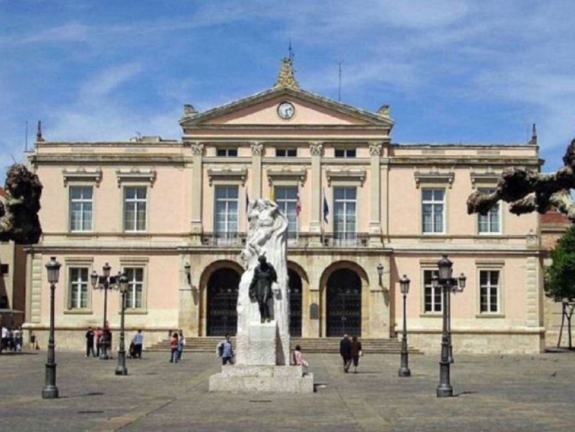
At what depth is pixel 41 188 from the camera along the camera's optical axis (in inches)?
423

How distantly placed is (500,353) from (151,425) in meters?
40.7

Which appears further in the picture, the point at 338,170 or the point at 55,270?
the point at 338,170

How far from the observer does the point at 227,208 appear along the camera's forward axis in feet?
194

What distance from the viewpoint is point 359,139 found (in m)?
58.9

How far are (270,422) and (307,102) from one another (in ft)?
133

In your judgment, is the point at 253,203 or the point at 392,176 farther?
the point at 392,176

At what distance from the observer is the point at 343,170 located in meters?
58.9

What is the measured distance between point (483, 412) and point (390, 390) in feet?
22.8

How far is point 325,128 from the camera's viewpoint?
58821mm

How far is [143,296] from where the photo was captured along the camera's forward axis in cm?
5902

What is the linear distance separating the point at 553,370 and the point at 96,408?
2362cm

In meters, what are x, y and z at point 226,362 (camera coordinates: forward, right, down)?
(37.17, -2.19, 5.29)

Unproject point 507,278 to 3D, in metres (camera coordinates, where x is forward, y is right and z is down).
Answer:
(58.54, 12.61, 3.55)

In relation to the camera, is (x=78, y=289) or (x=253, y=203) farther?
(x=78, y=289)

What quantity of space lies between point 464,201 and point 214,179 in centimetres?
1438

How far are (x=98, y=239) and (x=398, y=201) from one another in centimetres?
1739

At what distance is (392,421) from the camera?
66.2 ft

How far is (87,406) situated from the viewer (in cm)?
2396

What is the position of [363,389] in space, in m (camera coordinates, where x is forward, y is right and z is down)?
(29.49, 2.19, 5.00)

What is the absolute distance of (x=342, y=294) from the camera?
5818 centimetres
